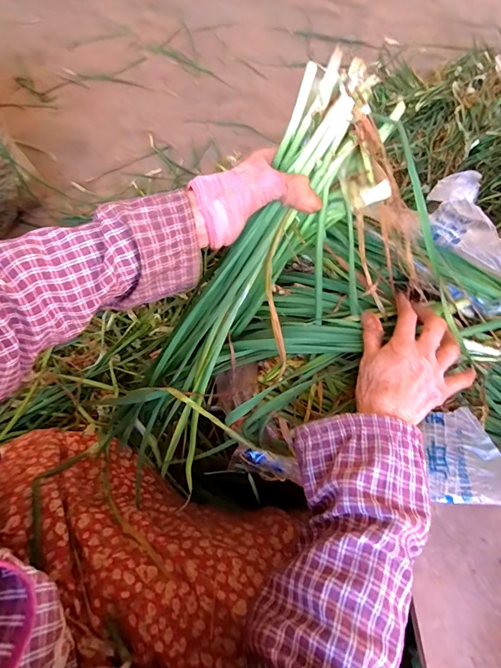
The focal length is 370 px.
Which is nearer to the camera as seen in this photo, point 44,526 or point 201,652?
point 201,652

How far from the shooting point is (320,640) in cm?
24.6

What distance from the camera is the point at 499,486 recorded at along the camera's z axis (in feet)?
1.11

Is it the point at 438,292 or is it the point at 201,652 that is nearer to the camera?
the point at 201,652

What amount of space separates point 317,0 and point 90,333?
1.98 m

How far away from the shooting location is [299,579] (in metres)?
0.28

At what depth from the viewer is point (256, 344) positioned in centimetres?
40.2

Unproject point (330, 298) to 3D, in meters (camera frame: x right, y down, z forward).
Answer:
(0.095, -0.043, 0.440)

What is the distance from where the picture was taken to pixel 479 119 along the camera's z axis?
1089 millimetres

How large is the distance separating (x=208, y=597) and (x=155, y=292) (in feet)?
0.95

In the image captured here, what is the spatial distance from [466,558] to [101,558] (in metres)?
0.35

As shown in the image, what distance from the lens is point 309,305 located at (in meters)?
0.43

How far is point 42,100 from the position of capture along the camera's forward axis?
48.08 inches

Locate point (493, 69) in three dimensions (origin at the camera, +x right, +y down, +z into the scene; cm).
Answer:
(75.5, -82.0, 115.0)

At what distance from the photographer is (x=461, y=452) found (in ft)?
1.17

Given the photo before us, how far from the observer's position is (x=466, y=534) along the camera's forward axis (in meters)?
0.37

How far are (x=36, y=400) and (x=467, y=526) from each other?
67.2cm

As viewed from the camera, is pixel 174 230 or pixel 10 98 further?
pixel 10 98

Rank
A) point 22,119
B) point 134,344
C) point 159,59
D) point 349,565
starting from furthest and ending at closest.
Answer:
point 159,59 > point 22,119 > point 134,344 > point 349,565

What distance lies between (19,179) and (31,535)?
2.769ft

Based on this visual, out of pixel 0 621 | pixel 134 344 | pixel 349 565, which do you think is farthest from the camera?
pixel 134 344

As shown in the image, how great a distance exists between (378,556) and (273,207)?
0.30 meters

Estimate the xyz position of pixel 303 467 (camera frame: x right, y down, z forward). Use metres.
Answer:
(0.048, 0.122, 0.337)
